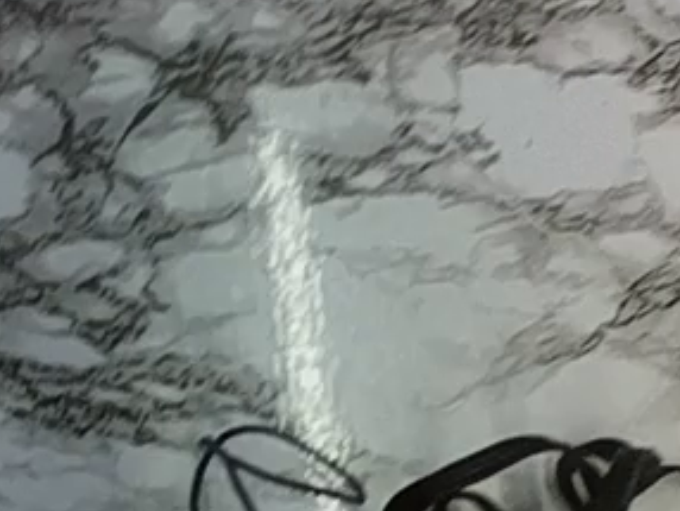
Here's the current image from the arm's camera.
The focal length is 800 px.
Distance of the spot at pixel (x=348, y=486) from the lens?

19cm

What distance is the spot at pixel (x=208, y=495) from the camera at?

19cm

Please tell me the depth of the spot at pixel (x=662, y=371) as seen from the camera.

21cm

